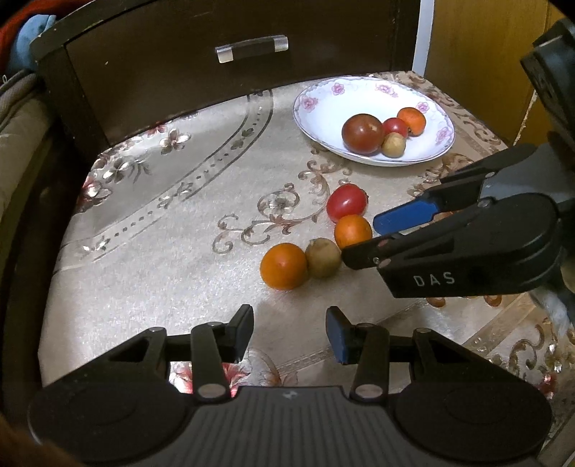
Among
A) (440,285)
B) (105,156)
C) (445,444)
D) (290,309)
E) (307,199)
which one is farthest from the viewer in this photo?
(105,156)

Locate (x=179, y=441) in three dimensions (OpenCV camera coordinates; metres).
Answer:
(-0.022, 0.039, 0.041)

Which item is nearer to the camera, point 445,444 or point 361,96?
point 445,444

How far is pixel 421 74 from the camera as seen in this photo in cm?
76.1

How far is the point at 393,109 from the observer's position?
0.946 ft

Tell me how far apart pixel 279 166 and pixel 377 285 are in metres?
0.152

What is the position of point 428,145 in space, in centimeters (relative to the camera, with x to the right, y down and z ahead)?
(15.2, -11.4, 24.8)

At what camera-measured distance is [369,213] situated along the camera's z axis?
224mm

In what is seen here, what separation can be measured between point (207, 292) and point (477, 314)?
0.211 meters

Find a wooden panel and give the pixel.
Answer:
(485, 54)

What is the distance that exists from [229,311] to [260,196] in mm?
110

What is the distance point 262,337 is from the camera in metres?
0.174

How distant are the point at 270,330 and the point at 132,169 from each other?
0.839ft

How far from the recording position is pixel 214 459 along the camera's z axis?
0.038 meters

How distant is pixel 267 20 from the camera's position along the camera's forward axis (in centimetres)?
24.0

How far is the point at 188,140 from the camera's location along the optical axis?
29.2 cm

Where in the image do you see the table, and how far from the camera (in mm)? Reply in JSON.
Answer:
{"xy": [162, 252], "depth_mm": 213}

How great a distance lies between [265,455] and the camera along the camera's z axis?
0.131 feet

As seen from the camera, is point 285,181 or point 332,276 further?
point 285,181
